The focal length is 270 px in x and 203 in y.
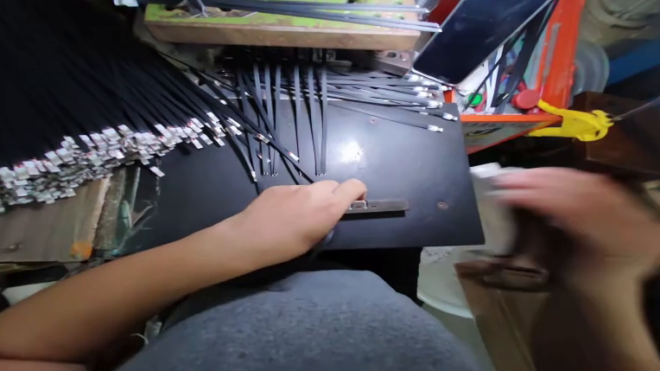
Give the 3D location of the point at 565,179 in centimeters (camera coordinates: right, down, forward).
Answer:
(16.1, -0.7, 19.7)

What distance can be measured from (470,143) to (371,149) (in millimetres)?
340

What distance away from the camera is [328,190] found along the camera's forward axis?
0.23 meters

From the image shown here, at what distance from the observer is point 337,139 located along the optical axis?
1.157 ft

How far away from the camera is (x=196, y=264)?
18.7cm

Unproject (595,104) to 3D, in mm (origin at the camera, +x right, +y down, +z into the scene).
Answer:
(668, -276, 714)

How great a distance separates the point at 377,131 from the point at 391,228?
0.17 meters

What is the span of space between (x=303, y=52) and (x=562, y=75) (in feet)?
1.38

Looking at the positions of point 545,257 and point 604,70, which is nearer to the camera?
point 545,257

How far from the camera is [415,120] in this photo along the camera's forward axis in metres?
0.38

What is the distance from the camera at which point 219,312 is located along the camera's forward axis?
0.665 feet

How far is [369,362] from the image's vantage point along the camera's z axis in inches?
7.38

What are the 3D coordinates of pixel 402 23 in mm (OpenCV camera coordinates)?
(71, -213, 258)

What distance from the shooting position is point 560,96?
45.7cm

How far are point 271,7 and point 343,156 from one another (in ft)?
0.72

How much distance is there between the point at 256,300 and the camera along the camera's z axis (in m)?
0.22

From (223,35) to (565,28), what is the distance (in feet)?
1.72

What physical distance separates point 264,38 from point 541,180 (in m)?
0.29

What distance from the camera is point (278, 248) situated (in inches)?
7.72
